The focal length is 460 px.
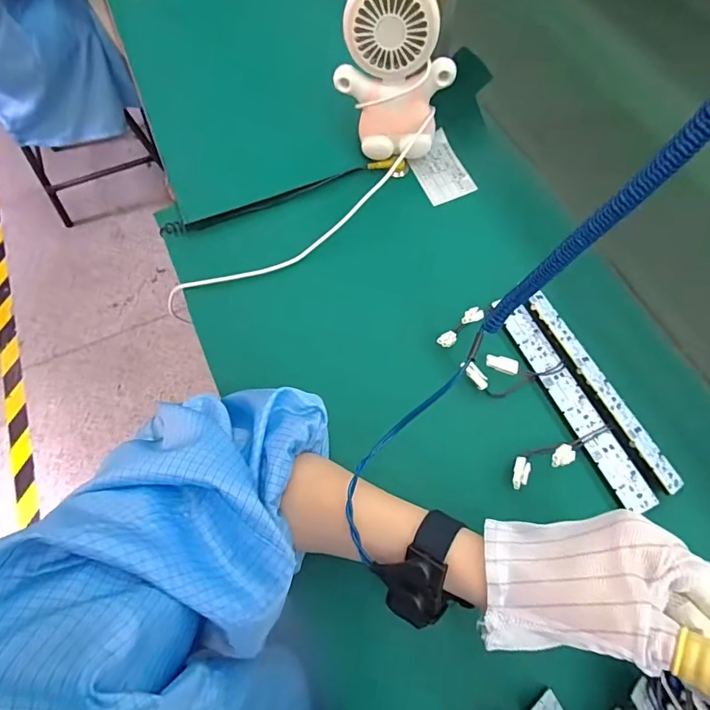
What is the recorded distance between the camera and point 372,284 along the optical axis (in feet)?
1.43

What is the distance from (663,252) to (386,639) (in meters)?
0.40

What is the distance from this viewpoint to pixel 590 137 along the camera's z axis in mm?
459

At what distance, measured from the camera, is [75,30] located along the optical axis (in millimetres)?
937

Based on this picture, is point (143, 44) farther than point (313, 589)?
Yes

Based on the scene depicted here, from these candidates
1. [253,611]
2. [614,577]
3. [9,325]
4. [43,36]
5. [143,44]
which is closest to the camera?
[614,577]

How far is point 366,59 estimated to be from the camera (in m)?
0.39

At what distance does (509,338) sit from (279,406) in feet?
0.66

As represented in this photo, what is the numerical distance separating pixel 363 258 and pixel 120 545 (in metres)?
0.31

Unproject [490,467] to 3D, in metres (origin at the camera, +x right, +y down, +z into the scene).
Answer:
(0.101, 0.083, 0.341)

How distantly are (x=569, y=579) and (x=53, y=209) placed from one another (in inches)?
65.04

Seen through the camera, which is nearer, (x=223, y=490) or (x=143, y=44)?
(x=223, y=490)

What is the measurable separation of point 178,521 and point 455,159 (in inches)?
16.53

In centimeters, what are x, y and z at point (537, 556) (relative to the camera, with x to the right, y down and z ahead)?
(9.2, 10.1, 23.2)

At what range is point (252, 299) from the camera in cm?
42.7

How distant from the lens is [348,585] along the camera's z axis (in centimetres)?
33.7

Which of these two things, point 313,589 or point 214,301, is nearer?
point 313,589

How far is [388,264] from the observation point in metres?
0.43

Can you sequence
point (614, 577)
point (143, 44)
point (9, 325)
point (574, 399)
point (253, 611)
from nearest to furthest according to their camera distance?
point (614, 577) → point (253, 611) → point (574, 399) → point (143, 44) → point (9, 325)

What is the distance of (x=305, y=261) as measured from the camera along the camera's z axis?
17.09 inches

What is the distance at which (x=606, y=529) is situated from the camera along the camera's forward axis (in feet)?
0.76

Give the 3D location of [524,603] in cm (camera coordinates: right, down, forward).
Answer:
(8.3, 12.0, 22.5)

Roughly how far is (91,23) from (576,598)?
1275mm
